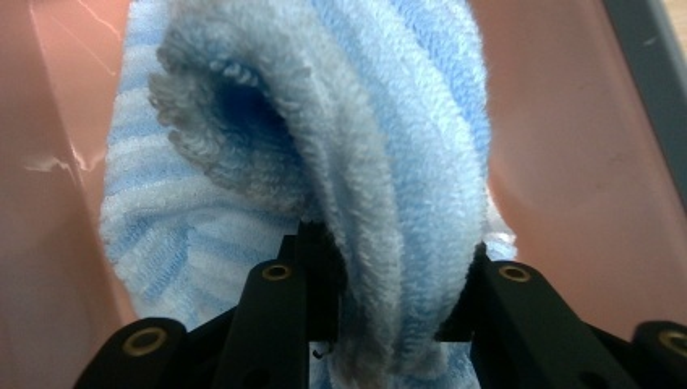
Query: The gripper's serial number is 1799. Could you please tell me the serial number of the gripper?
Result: 1799
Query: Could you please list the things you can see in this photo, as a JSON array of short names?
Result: ["blue and white towel", "pink bin with a grey edge", "black gripper"]
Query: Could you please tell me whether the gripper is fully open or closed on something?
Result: Closed on something
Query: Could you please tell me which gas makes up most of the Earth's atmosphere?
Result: Nitrogen
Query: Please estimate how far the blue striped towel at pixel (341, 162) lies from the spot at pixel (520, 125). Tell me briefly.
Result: 11.8 centimeters or so.
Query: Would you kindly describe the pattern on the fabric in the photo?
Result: It has blue and white stripes.
